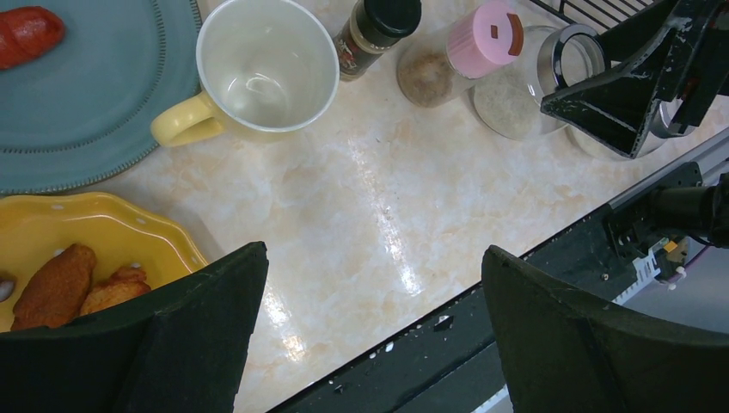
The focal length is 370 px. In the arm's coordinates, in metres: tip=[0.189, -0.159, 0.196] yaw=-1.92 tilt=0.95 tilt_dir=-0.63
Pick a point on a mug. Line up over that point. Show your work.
Mug: at (264, 51)
Where the gripper would land: (292, 234)
Offset right in the image: about -0.031 m
Offset up in the image: about 0.134 m
Image right, in the arm's axes = (cos(yaw), sin(yaw)) = (cos(-1.92), sin(-1.92)) = (-0.342, -0.940)
Image up, in the arm's axes = (-sin(yaw), cos(yaw)) = (0.940, -0.342)
Move = offset right * image right + offset up * image up = -0.031 * (-0.342, -0.940) + 0.134 * (0.940, -0.342) = (0.137, -0.017) m
New position = tip + move = (0.189, -0.159) + (0.137, -0.017) = (0.326, -0.176) m
Distance to move = sqrt(0.137^2 + (-0.017)^2) = 0.138 m
Lined up before the move (within 0.02 m)? 0.138 >= 0.02, so no
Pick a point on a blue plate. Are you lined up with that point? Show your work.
Blue plate: at (84, 96)
Where the gripper would land: (292, 234)
Offset right in the image: about -0.149 m
Offset up in the image: about 0.099 m
Image right, in the arm's axes = (cos(yaw), sin(yaw)) = (cos(-1.92), sin(-1.92)) = (-0.342, -0.940)
Image up, in the arm's axes = (-sin(yaw), cos(yaw)) = (0.940, -0.342)
Move = offset right * image right + offset up * image up = -0.149 * (-0.342, -0.940) + 0.099 * (0.940, -0.342) = (0.144, 0.106) m
New position = tip + move = (0.189, -0.159) + (0.144, 0.106) = (0.333, -0.053) m
Distance to move = sqrt(0.144^2 + 0.106^2) = 0.179 m
Lined up (within 0.02 m)? 0.179 >= 0.02, so no
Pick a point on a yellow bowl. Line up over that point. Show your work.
Yellow bowl: at (130, 237)
Where the gripper would land: (292, 234)
Offset right in the image: about -0.120 m
Offset up in the image: about 0.000 m
Image right, in the arm's axes = (cos(yaw), sin(yaw)) = (cos(-1.92), sin(-1.92)) = (-0.342, -0.940)
Image up, in the arm's axes = (-sin(yaw), cos(yaw)) = (0.940, -0.342)
Move = offset right * image right + offset up * image up = -0.120 * (-0.342, -0.940) + 0.000 * (0.940, -0.342) = (0.041, 0.113) m
New position = tip + move = (0.189, -0.159) + (0.041, 0.113) = (0.230, -0.046) m
Distance to move = sqrt(0.041^2 + 0.113^2) = 0.120 m
Lined up before the move (within 0.02 m)? 0.120 >= 0.02, so no
